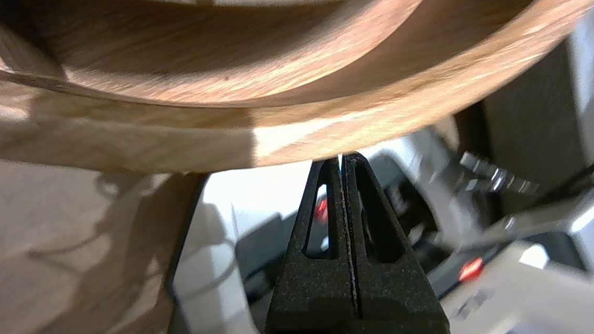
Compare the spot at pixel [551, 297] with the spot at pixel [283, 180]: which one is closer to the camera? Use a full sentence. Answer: In this photo, of the spot at pixel [551, 297] and the spot at pixel [283, 180], the one closer to the camera is the spot at pixel [551, 297].
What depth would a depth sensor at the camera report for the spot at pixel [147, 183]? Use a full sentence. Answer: Relative to the camera, the spot at pixel [147, 183] sits at a depth of 0.696 m.
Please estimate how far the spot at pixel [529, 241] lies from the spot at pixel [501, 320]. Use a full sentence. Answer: In the real scene, the spot at pixel [529, 241] and the spot at pixel [501, 320] are separated by 0.101 m, point to point.
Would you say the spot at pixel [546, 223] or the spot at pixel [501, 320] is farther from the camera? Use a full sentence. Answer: Of the two, the spot at pixel [546, 223] and the spot at pixel [501, 320], the farther is the spot at pixel [546, 223].
